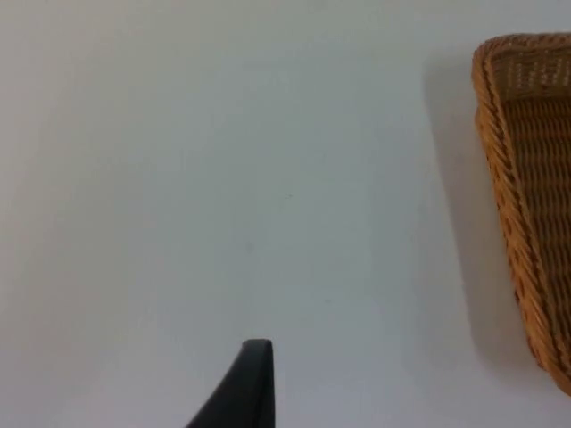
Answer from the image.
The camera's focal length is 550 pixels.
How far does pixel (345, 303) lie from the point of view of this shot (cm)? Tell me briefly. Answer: The camera sees pixel (345, 303) at a depth of 42.2 centimeters.
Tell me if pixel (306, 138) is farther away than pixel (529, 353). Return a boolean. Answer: true
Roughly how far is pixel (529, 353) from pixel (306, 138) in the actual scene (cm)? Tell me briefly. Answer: The segment joining pixel (529, 353) and pixel (306, 138) has a length of 25.0 centimeters.
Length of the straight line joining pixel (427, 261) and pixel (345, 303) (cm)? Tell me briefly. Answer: The direct distance between pixel (427, 261) and pixel (345, 303) works out to 7.8 centimeters.
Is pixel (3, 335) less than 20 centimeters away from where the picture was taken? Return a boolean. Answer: false
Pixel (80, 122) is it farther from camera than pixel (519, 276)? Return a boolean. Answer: true
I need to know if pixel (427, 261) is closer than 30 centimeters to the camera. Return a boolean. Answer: false
